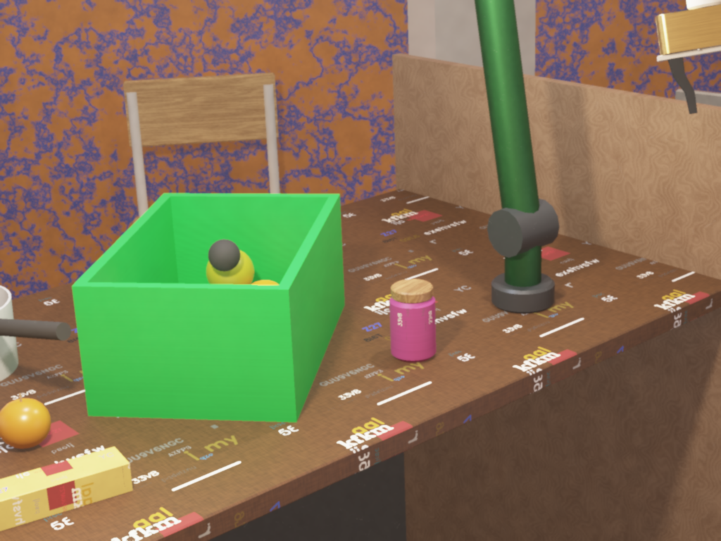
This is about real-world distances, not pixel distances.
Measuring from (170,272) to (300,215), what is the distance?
0.682ft

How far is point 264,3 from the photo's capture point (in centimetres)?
373.5

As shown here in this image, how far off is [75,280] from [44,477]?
106.66 inches

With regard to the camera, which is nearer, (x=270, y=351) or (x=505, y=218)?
(x=270, y=351)

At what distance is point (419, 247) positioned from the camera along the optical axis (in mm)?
2083

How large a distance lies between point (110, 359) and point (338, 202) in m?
0.436

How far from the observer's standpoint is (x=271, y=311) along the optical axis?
1.456 m

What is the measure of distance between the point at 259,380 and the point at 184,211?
1.380ft

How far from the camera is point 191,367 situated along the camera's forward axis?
1495 mm

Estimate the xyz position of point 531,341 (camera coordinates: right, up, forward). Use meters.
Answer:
(0.232, -0.097, 1.699)

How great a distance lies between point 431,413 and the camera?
150.9 cm

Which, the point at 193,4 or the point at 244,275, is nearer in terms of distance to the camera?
the point at 244,275

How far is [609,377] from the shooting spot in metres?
2.116

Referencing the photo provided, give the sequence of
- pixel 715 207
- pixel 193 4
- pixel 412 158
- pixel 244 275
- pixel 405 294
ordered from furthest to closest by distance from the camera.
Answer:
1. pixel 193 4
2. pixel 412 158
3. pixel 715 207
4. pixel 244 275
5. pixel 405 294

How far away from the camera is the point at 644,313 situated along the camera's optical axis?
5.830 ft

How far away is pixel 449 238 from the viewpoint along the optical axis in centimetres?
212.1

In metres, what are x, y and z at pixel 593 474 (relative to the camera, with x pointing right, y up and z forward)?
(0.408, -0.358, 2.204)
